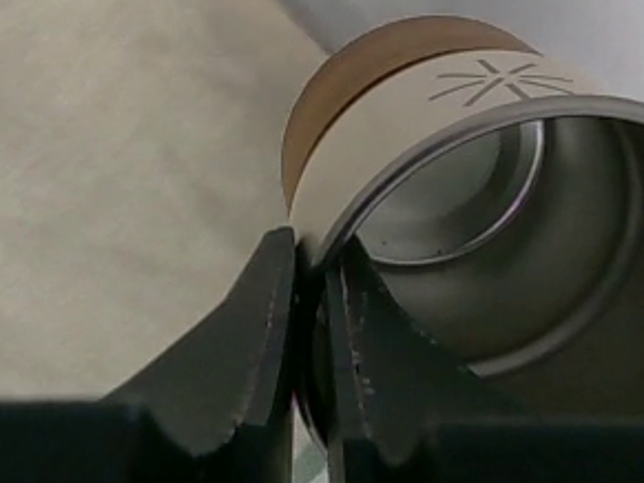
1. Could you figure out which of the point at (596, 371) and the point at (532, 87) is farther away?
The point at (596, 371).
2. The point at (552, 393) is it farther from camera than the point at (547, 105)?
Yes.
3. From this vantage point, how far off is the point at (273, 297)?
~11 cm.
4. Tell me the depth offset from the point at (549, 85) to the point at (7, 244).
~12 cm.
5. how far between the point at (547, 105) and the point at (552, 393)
~7 cm.
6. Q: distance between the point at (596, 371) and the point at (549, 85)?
~6 cm.
